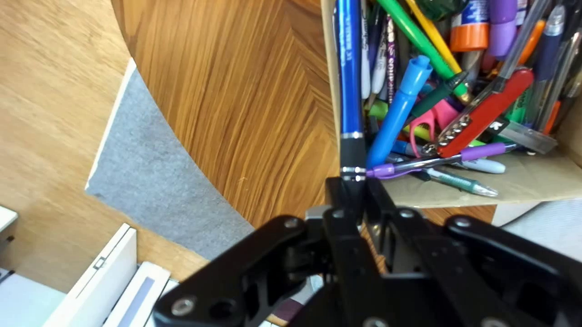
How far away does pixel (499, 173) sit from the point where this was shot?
Close to 0.292 metres.
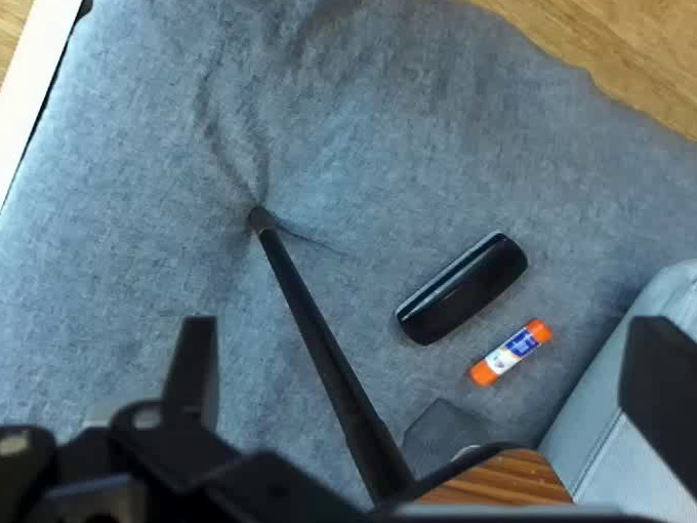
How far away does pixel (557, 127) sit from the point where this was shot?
Close to 0.936 metres.
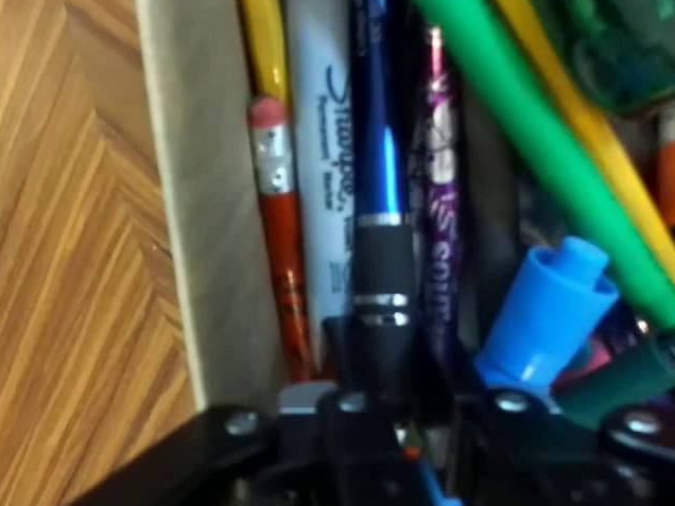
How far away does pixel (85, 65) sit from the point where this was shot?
Close to 0.207 metres.
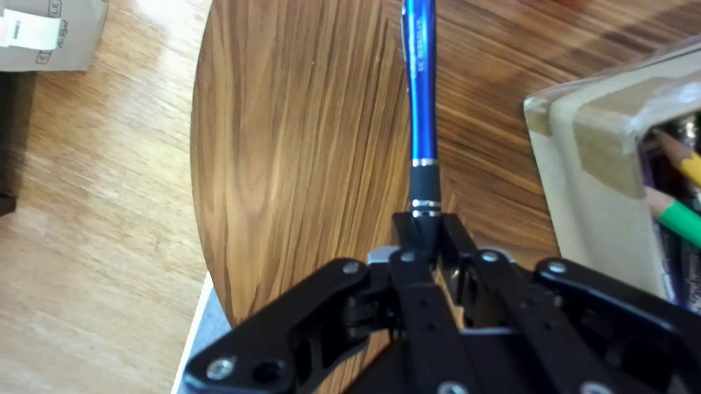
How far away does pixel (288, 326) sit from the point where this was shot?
Close to 0.095 metres.
